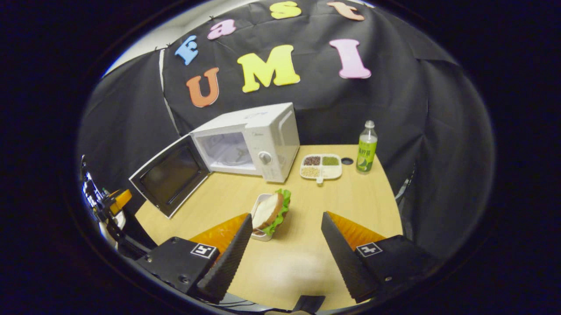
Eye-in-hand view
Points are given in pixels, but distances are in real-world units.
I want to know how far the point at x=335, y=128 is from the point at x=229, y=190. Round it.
It comes to 64 centimetres.
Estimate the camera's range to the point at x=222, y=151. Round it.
Depth: 70 centimetres.
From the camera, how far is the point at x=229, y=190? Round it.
I'd say 52 centimetres.
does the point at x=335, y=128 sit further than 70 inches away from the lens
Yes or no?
No.
